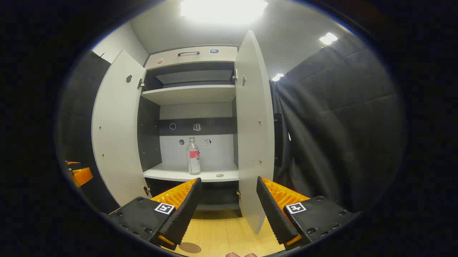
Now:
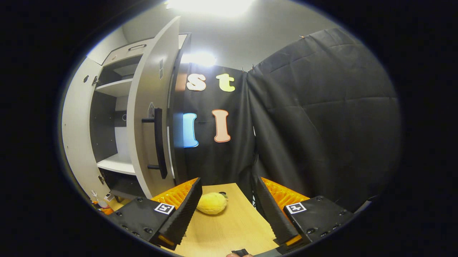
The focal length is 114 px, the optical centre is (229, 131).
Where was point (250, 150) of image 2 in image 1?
[288, 154]
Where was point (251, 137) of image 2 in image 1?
[287, 142]
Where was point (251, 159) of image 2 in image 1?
[288, 162]
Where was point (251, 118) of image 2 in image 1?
[286, 124]
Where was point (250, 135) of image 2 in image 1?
[286, 140]
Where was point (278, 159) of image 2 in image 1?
[314, 159]
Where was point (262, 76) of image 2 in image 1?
[291, 85]
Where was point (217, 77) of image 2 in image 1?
hidden
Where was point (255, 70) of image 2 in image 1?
[284, 79]
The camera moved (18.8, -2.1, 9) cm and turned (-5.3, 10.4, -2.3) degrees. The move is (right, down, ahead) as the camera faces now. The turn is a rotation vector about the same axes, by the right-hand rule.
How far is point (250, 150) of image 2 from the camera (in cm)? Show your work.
Match in image 1: (288, 154)
Lens distortion: too large to triangulate
Depth ≈ 106.8 cm
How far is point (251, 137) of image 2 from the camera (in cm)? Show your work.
Match in image 1: (287, 142)
Lens distortion: too large to triangulate
Depth ≈ 107.2 cm
